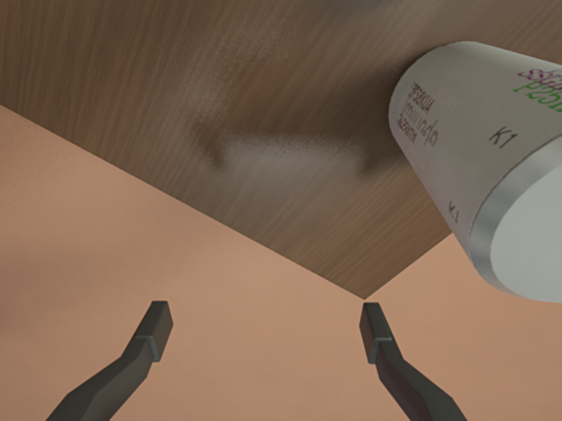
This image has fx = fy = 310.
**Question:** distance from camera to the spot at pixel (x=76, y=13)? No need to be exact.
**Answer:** 17 cm

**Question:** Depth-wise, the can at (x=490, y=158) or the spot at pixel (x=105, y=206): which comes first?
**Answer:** The can at (x=490, y=158)

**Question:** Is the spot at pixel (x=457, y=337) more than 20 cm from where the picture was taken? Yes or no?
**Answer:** Yes

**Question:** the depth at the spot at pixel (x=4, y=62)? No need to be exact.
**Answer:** 19 cm

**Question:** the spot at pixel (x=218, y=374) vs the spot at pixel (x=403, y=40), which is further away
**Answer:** The spot at pixel (x=218, y=374)

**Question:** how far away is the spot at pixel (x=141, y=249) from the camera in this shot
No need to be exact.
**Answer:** 27 cm

